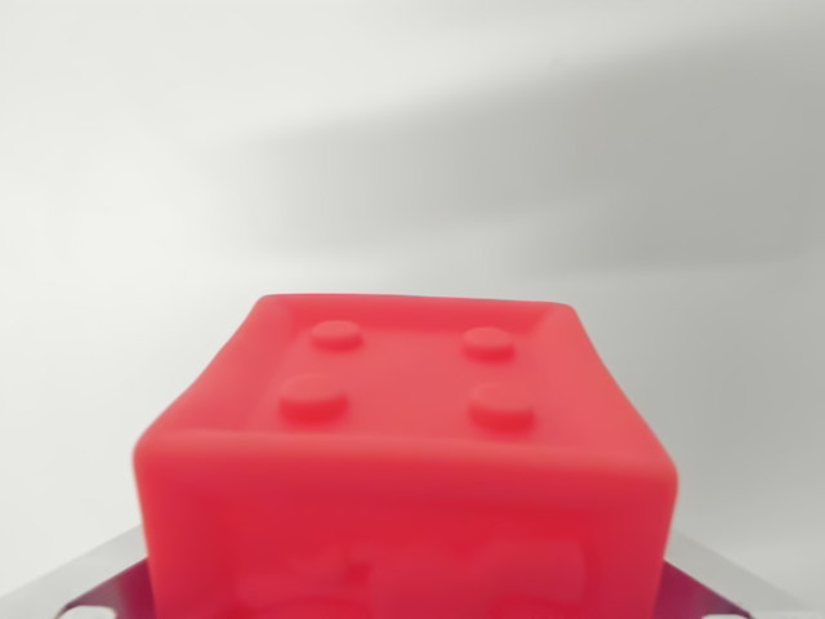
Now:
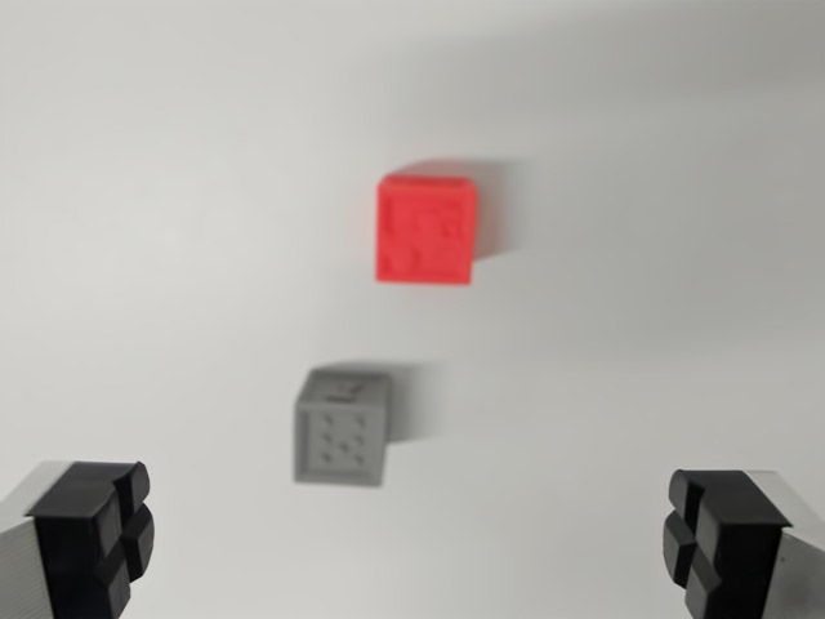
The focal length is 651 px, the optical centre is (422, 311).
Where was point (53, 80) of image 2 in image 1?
out of view
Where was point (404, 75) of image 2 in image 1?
out of view
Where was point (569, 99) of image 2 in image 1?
out of view
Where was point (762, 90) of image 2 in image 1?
out of view
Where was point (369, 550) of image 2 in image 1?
out of view
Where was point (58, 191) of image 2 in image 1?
out of view
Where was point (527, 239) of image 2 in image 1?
[642, 189]
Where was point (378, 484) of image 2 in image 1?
out of view
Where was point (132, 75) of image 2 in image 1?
out of view
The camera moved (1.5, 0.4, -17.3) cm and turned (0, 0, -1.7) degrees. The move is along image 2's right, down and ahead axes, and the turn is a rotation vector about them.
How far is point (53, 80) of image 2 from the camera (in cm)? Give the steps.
Same point in image 1: out of view, so can't triangulate
Depth: about 38.5 cm
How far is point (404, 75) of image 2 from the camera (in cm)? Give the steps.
Same point in image 1: out of view, so can't triangulate
Depth: about 38.3 cm
